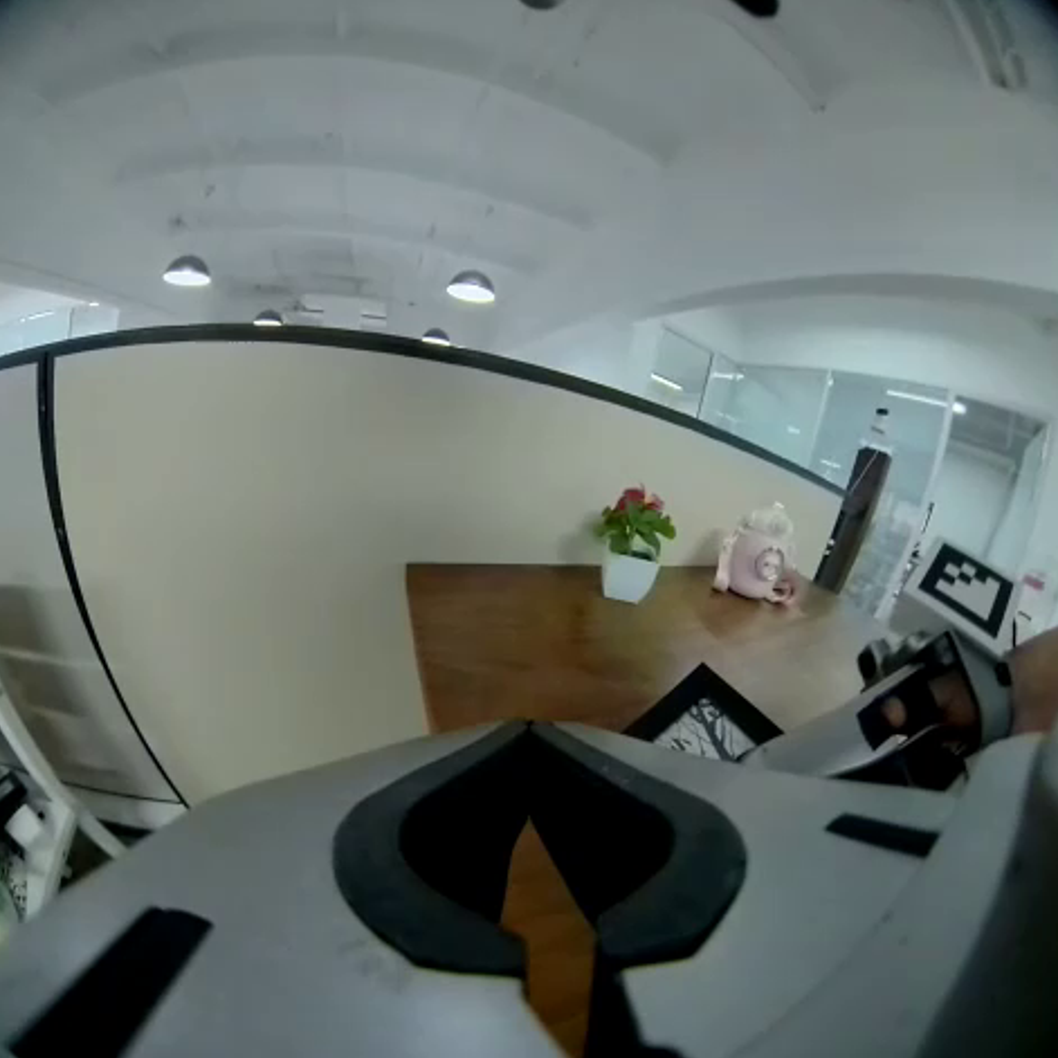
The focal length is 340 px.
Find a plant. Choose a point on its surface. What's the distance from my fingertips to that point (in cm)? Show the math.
Where the fingertips would meet: at (543, 714), depth ≈ 11.0 cm
Plant: at (634, 522), depth ≈ 41.2 cm
Ahead = object depth - fingertip depth = 41.2 - 11.0 = 30.2 cm
Right of the fingertips ≈ 13.6 cm
Down from the fingertips ≈ -10.0 cm
Distance = √(ahead² + right² + down²) = √(30.2² + 13.6² + (-10.0)²) = 34.6 cm
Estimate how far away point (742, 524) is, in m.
0.549
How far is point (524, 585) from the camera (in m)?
0.438
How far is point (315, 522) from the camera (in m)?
0.369
